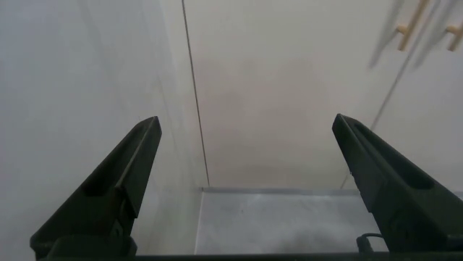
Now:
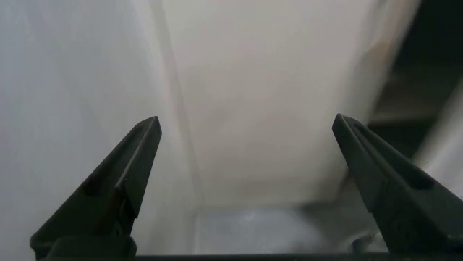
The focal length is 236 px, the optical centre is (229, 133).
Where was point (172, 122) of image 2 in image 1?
[183, 97]
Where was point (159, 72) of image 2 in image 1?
[172, 44]
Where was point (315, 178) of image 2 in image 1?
[323, 165]
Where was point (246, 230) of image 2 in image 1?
[250, 214]
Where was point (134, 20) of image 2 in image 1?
out of view
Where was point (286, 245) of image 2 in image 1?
[289, 230]
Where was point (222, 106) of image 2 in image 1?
[233, 83]
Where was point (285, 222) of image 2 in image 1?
[289, 208]
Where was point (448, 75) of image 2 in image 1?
out of view
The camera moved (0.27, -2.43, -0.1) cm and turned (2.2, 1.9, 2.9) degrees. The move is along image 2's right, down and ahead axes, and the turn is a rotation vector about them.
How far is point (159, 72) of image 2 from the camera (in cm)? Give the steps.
Same point in image 1: (172, 44)
Lens distortion: small
With the camera's turn undone = (172, 44) rotated by (-2.2, -1.9, -2.9) degrees = (160, 57)
Shift in y = 57 − 72 = -15 px
Pixels from centre = 57 − 133 = -76 px
Depth = (focal length × move down − pixels from centre × move ahead) / shift = (236 × (-2.43) − (-76) × (-0.1)) / (-15) = (-573.48 − 7.6) / (-15) = -581.08 / (-15) = 38.7 cm
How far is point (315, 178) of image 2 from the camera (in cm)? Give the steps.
Same point in image 1: (323, 165)
Lens distortion: small
With the camera's turn undone = (323, 165) rotated by (-2.2, -1.9, -2.9) degrees = (316, 169)
Shift in y = 169 − 178 = -9 px, too small to triangulate
Depth ≈ 61.6 cm
